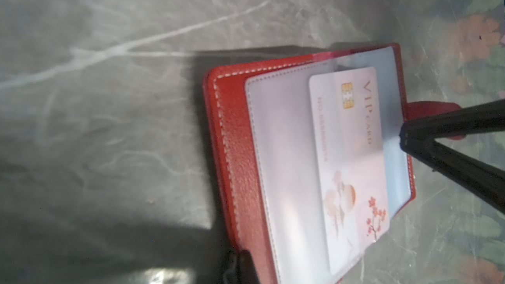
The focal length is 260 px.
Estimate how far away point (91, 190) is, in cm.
7.1
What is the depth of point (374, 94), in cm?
14.5
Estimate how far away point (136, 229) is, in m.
0.078
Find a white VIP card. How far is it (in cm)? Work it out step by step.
Position in the image: (341, 91)
Edges: (341, 71), (361, 254)
Size in the image = √((361 - 341)² + (254 - 71)²) = 184 px
Actual size ≈ 8.9 cm
Depth = focal length · actual size / size in the image = 260 · 8.9 / 184 = 12.6 cm
